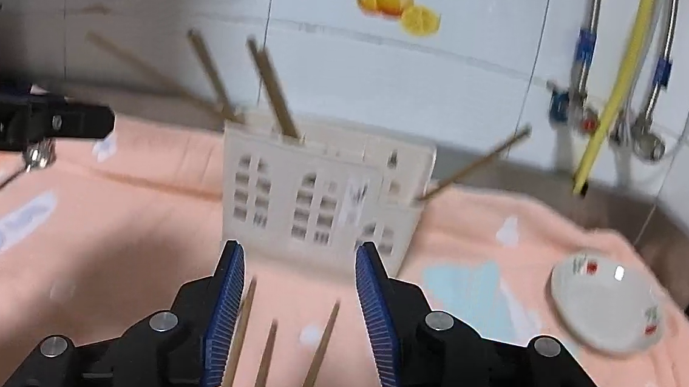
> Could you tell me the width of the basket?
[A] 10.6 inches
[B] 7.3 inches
B
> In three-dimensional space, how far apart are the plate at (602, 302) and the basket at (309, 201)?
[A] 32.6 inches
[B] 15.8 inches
B
